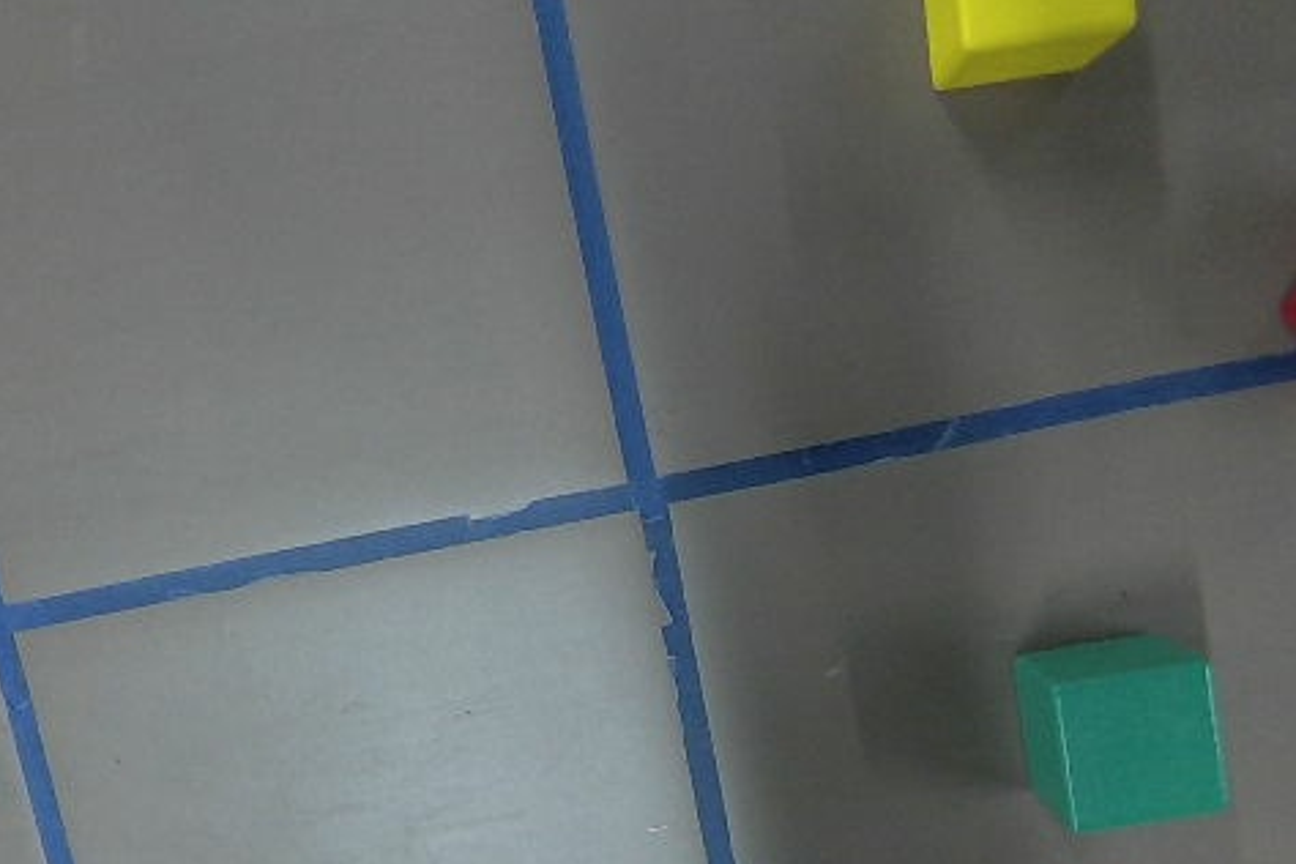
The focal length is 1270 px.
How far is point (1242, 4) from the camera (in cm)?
40.2
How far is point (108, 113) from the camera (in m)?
0.424
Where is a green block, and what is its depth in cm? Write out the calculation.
Position in the image: (1122, 728)
Edge pixels: (1025, 747), (1214, 719)
Span in the image = sqrt((1214 - 1025)^2 + (747 - 719)^2) = 191 px
Physical span: about 6.0 cm
Distance = focal length * physical span / span in the image = 1270 * 6.0 / 191 = 39.9 cm
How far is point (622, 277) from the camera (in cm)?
42.5
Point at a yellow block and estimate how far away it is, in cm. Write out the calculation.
Position in the image: (1004, 12)
Edge pixels: (928, 20), (1136, 20)
Span in the image = 1136 - 928 = 208 px
Physical span: about 6.0 cm
Distance = focal length * physical span / span in the image = 1270 * 6.0 / 208 = 36.6 cm
